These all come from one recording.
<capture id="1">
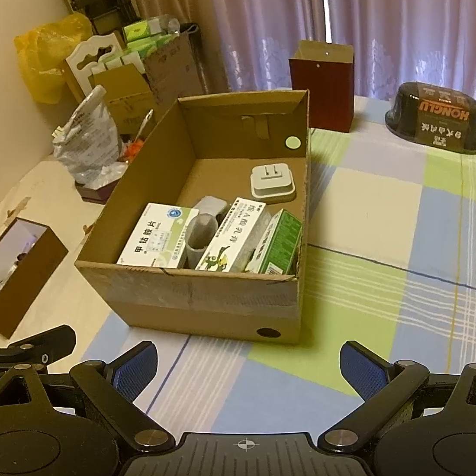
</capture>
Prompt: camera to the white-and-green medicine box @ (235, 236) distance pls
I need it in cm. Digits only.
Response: 33.6

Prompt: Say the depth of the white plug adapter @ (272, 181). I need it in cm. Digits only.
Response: 45.6

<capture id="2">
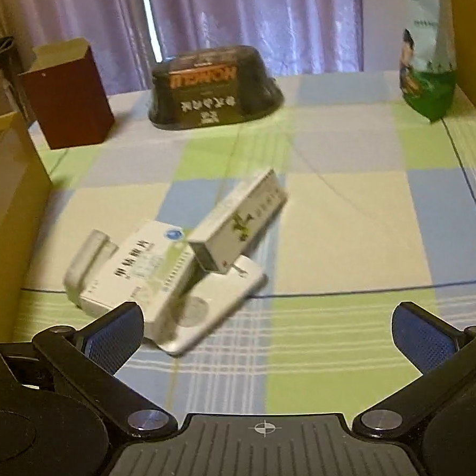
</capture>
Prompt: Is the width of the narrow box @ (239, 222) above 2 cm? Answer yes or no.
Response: yes

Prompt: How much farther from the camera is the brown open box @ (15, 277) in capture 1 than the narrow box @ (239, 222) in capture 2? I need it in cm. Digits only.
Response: 35.8

